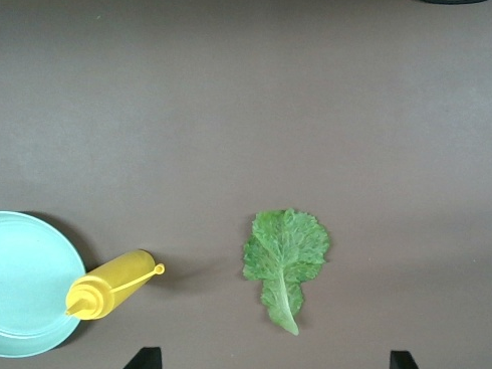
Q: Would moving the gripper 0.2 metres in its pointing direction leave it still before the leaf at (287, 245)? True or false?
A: True
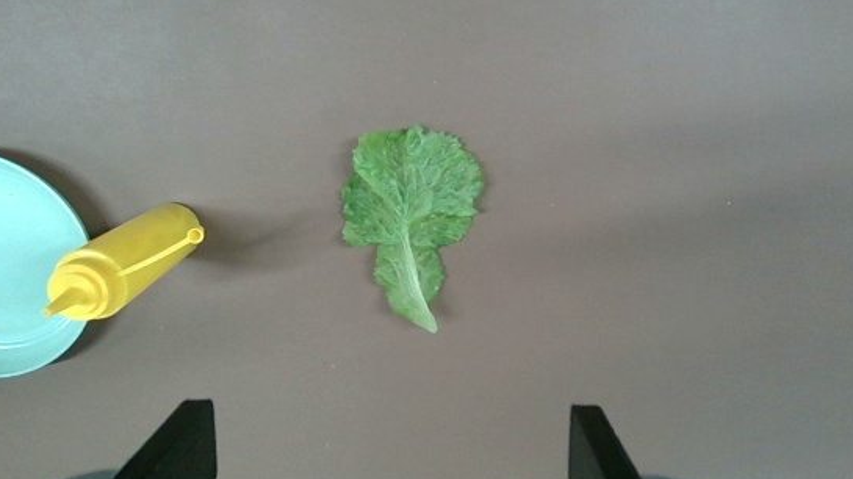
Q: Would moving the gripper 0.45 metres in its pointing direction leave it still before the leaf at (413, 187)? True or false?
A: False
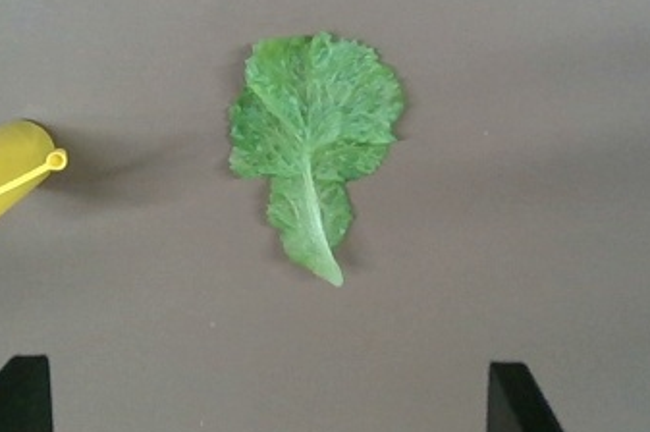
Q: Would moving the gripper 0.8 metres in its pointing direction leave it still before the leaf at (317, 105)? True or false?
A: False
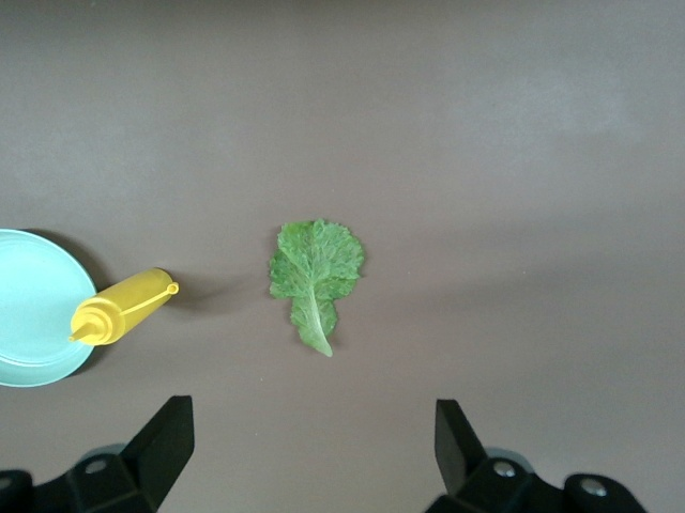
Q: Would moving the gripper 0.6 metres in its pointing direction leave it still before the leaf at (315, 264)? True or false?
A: False
